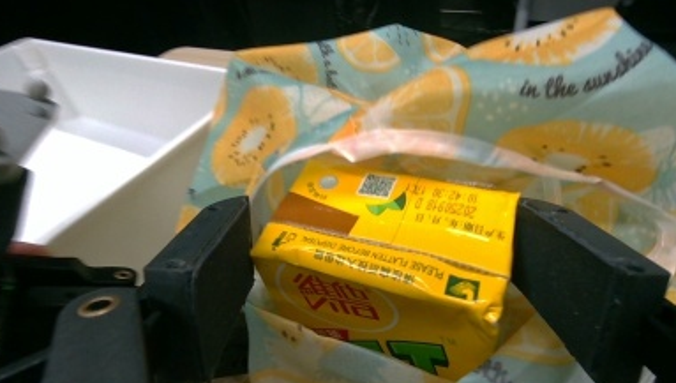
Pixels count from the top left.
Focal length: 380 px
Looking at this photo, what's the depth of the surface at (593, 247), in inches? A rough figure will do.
Around 3 in.
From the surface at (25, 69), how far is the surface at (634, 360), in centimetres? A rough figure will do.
Best guess: 48 cm.
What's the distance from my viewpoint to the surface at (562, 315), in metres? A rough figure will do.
About 0.08 m.
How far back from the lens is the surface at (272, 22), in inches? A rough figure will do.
Roughly 58 in from the viewpoint.
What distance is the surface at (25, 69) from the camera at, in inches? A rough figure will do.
Its depth is about 14 in.
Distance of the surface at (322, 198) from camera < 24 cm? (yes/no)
Yes
